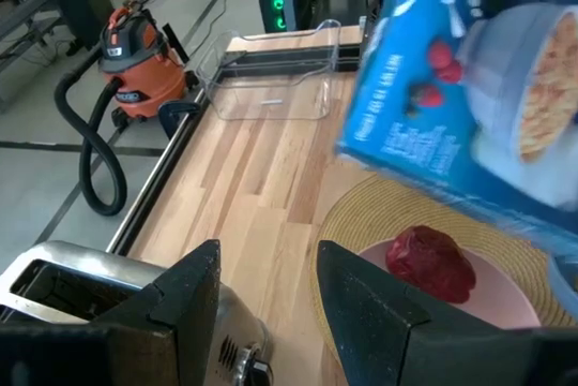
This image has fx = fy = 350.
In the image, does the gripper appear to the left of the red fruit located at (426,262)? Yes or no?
Yes.
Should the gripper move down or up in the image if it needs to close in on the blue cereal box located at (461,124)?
Up.
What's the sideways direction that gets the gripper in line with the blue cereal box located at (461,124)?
Right.
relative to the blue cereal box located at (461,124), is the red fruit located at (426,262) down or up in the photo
Down.
